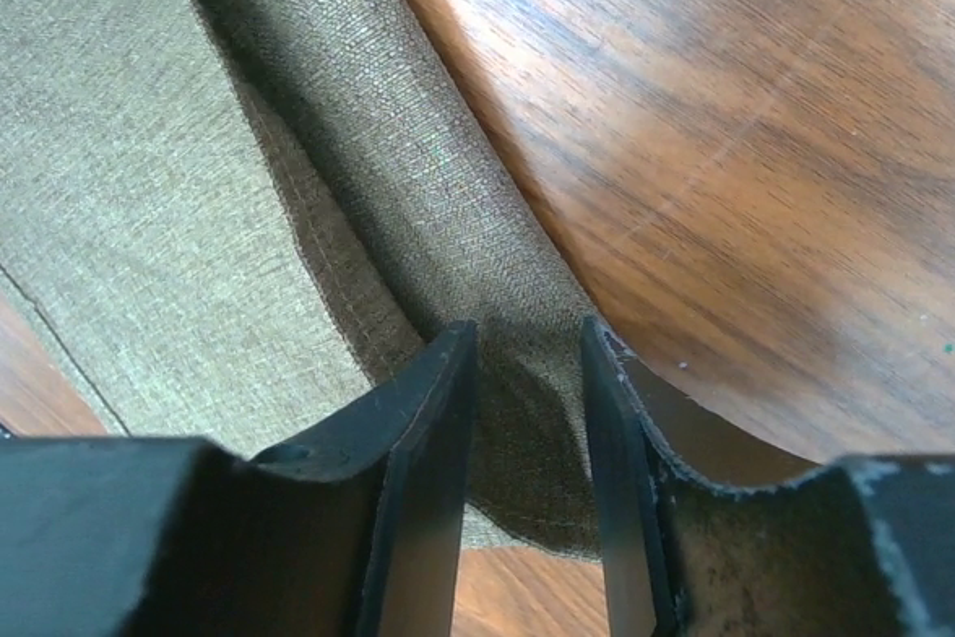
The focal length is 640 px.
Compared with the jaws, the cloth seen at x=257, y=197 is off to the left.
